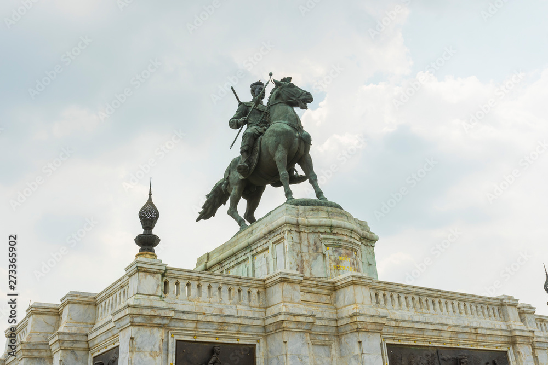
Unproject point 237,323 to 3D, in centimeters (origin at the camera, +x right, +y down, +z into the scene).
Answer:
(-93, 357, 1327)

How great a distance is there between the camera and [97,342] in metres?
13.9

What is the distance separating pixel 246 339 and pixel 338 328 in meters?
2.67

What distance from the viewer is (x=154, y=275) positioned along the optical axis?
12.6 m

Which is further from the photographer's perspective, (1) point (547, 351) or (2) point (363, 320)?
(1) point (547, 351)

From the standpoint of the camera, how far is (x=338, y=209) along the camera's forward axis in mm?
19000

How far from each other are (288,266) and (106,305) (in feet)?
19.1

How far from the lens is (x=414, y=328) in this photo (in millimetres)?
15266

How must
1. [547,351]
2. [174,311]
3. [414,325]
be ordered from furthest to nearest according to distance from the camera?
[547,351] > [414,325] > [174,311]

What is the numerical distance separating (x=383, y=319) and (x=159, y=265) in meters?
6.19

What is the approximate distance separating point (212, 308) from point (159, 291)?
4.69 ft

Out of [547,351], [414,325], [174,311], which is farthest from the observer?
[547,351]

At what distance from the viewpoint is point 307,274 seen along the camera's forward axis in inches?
682

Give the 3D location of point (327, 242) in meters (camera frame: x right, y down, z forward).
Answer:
(1.84, 2.05, 17.89)

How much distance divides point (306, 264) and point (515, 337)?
23.7ft

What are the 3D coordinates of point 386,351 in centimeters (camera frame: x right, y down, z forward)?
(308, 466, 1446)

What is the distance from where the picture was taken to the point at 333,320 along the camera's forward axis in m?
14.5

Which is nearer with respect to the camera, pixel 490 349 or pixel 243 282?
pixel 243 282

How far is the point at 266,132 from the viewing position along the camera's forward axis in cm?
2069

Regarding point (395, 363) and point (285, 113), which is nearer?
point (395, 363)

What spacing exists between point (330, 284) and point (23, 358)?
924cm

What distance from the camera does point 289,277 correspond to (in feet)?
45.7

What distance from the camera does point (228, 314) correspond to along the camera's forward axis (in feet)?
43.4
